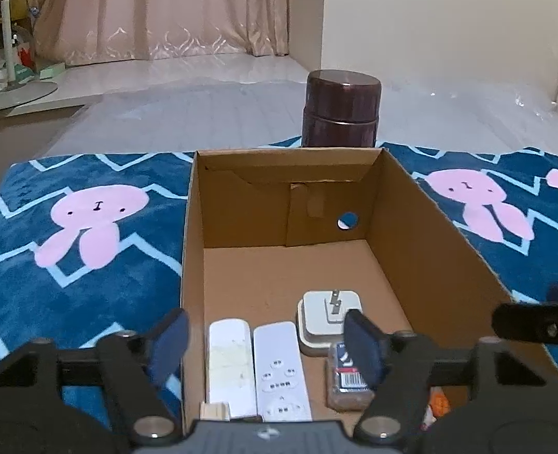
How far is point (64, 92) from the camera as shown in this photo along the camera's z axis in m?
1.295

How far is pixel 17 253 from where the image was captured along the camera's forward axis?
0.424 meters

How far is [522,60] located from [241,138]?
55.80 inches

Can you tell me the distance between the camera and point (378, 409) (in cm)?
6.7

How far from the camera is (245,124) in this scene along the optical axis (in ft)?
2.824

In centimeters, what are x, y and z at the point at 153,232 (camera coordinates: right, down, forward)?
(-16.1, 0.7, 48.1)

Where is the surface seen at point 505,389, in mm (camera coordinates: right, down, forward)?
(47, 33, 65)

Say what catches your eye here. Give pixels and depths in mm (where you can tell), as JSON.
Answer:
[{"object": "clear floss box", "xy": [346, 376]}, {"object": "open cardboard box", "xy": [430, 208], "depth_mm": 334}, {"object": "white plug adapter", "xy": [328, 314], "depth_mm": 347}, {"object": "dark maroon flask", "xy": [343, 109], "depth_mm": 509}]

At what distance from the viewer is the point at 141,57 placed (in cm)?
181.6

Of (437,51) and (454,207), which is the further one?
(437,51)

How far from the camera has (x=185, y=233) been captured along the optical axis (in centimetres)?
27.3

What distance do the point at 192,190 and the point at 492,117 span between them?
106.8 centimetres

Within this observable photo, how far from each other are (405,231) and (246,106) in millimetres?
715

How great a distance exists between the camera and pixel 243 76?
54.54 inches

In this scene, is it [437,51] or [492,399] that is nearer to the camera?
[492,399]

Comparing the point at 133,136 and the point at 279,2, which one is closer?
the point at 133,136

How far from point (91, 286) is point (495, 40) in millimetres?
1676

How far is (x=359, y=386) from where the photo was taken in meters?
0.282
